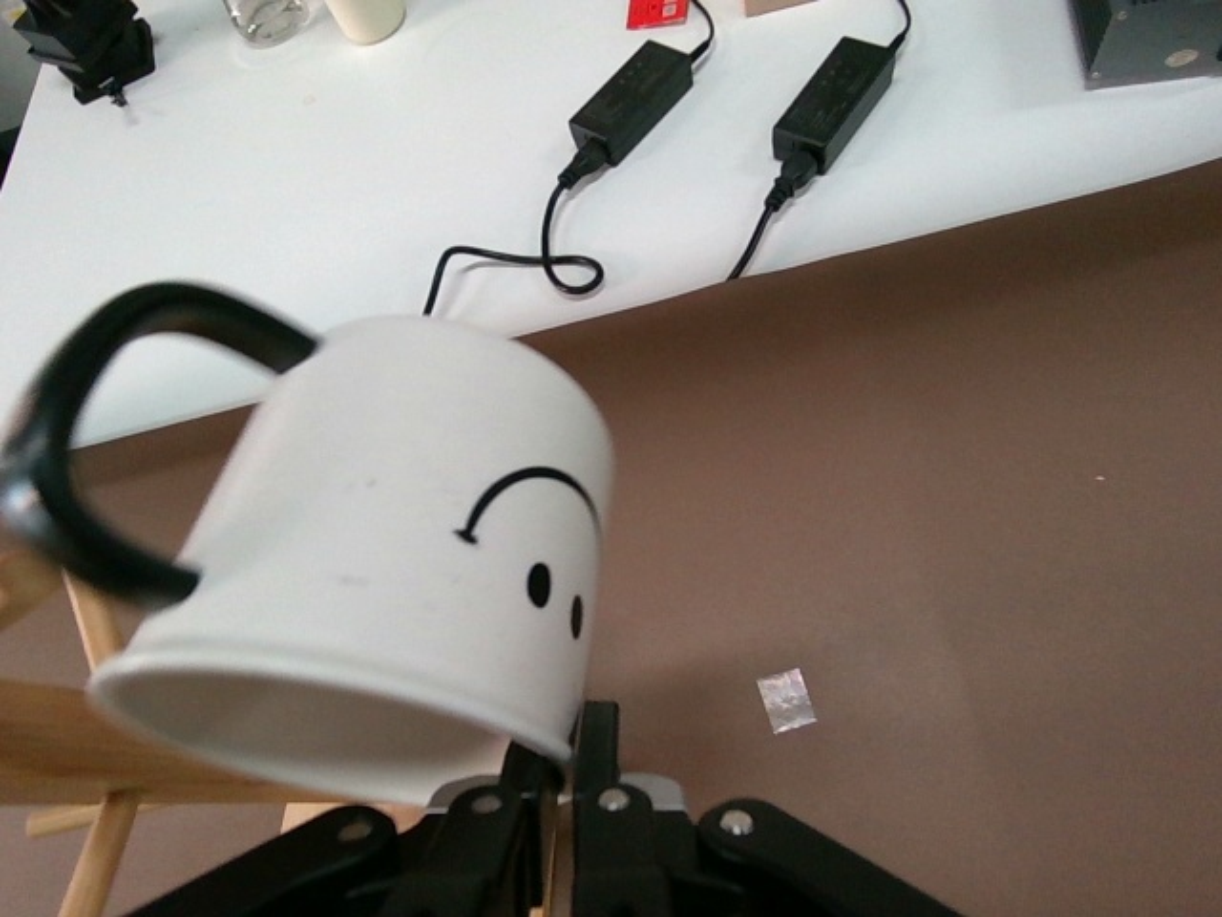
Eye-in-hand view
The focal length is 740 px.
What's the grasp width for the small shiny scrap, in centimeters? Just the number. 2.5
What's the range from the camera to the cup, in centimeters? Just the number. 12.7
